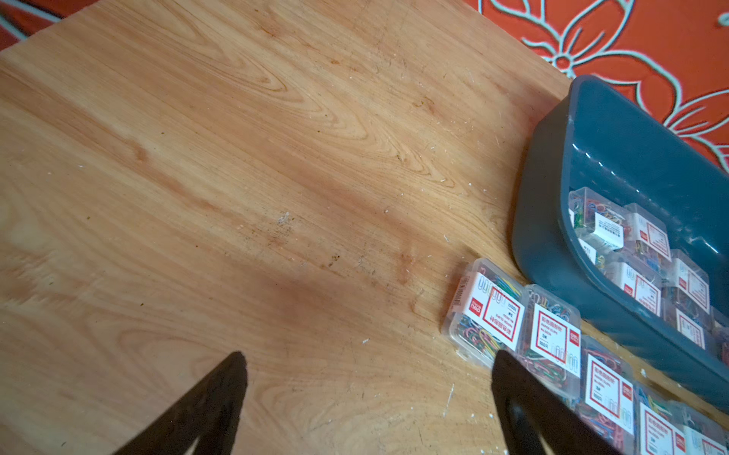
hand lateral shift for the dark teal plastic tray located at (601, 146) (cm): 30.0 to the right
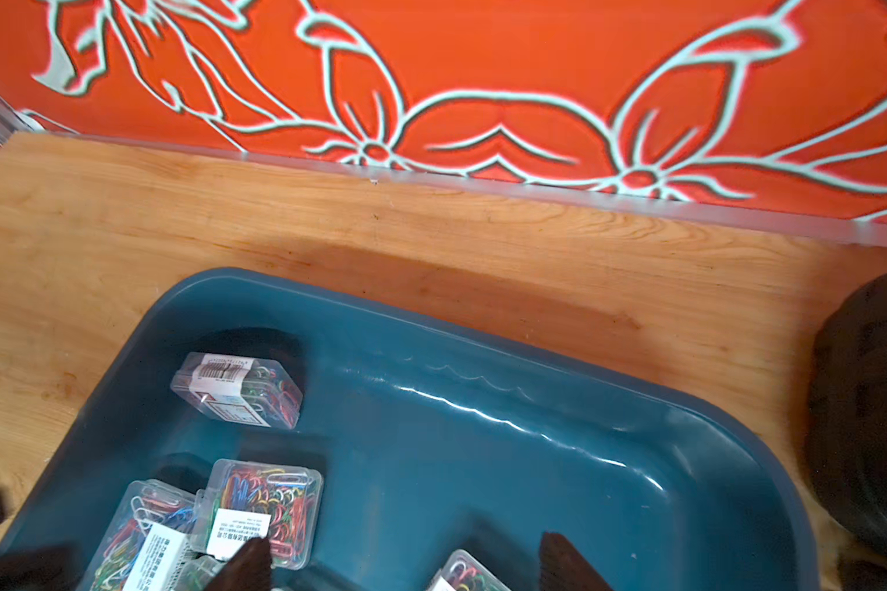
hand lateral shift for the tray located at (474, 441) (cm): 4.2 to the right
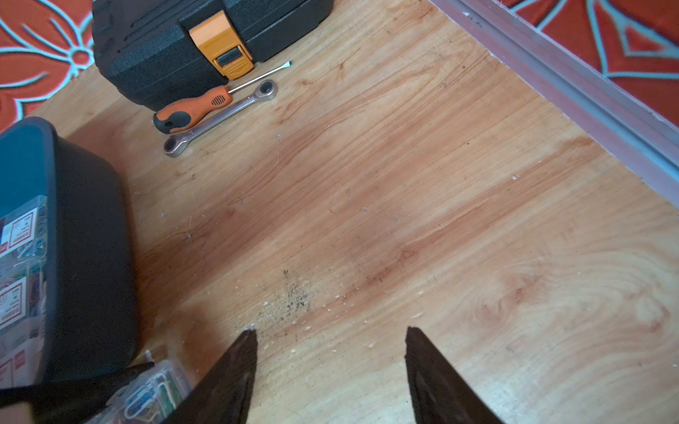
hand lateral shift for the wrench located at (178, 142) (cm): 16.8 to the left
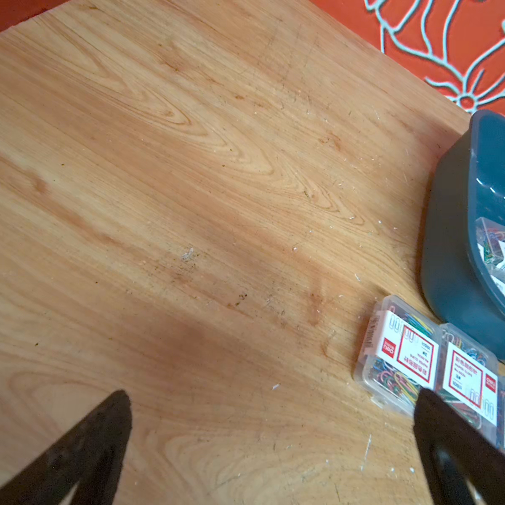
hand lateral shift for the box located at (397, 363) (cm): 8.7 to the right
